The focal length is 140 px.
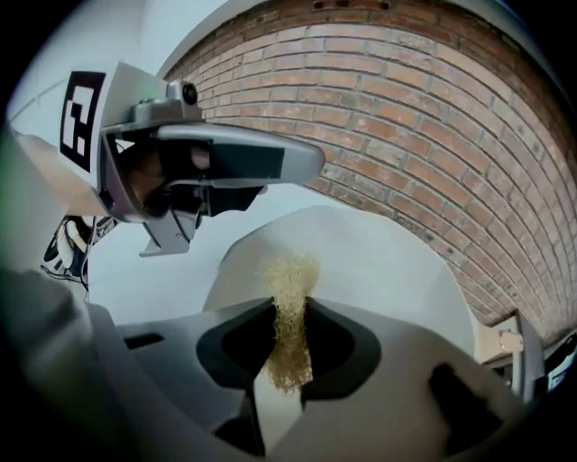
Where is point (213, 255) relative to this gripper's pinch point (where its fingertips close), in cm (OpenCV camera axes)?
(-14.6, -0.3, 14.1)

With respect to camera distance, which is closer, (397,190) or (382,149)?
(382,149)

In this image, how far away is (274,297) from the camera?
95 millimetres

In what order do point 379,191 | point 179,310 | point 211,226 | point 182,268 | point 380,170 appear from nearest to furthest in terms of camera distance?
point 179,310, point 182,268, point 211,226, point 380,170, point 379,191

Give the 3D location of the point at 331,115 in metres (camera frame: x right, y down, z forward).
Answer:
(0.124, -0.349, 0.336)

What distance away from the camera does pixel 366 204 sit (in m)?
0.44

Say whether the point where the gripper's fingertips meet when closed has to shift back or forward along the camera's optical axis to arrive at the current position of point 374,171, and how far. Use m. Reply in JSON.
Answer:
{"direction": "forward", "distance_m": 0.257}

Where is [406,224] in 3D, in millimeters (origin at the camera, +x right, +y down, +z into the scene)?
(395, -21, 386)

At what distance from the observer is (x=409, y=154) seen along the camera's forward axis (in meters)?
0.28

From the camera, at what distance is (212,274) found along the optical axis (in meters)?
0.22

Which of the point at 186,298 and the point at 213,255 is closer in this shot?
the point at 186,298

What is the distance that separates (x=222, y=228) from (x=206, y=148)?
266 mm

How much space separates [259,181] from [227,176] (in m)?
0.02

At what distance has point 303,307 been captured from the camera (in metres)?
0.09

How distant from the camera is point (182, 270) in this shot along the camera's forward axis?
0.22 metres

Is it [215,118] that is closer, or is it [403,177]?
[403,177]

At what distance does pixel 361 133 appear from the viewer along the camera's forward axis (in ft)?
1.06

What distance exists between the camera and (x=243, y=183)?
0.07 metres

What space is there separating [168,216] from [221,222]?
9.33 inches

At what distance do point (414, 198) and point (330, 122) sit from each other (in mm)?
349

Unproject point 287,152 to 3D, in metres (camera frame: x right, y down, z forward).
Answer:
(-0.002, -0.044, 0.071)

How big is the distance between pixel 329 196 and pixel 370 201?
0.492ft

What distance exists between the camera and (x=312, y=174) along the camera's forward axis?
8.9 centimetres

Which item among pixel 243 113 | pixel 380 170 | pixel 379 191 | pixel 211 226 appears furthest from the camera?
pixel 243 113

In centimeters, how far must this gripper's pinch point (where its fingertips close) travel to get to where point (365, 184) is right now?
43.9

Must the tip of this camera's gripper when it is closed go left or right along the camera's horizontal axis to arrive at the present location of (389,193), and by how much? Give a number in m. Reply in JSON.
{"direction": "right", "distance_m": 0.320}

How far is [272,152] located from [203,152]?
0.04 metres
